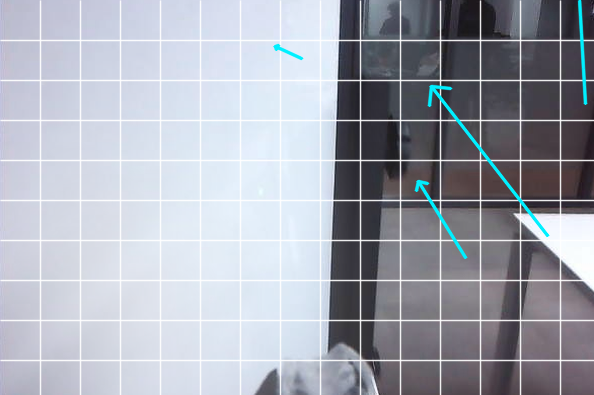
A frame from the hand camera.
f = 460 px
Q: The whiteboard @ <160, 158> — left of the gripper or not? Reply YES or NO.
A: YES
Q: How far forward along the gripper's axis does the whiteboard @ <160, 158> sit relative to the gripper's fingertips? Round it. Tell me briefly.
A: 24 centimetres forward.
